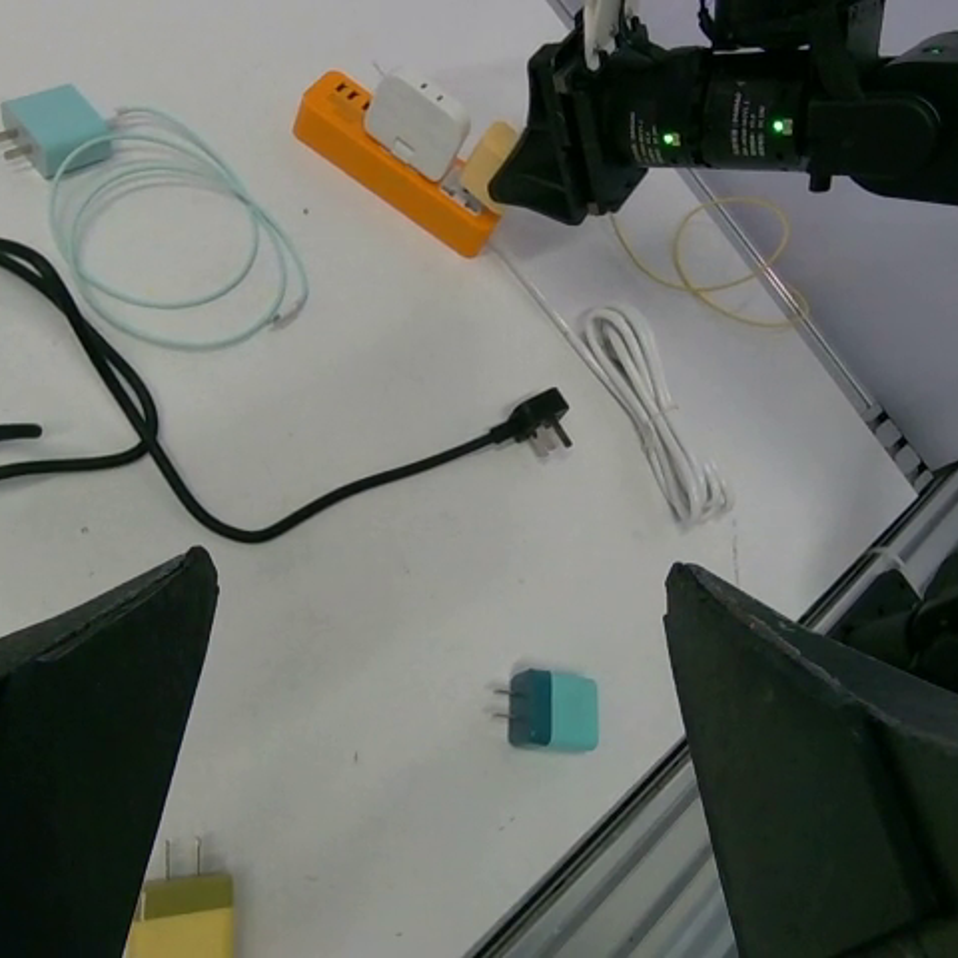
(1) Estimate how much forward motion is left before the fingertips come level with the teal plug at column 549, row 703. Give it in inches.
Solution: 3.9 inches
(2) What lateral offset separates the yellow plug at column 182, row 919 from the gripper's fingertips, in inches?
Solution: Left by 4.5 inches
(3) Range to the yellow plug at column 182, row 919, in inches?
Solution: 12.6 inches
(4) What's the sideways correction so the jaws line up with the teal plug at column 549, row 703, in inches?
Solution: Right by 1.9 inches
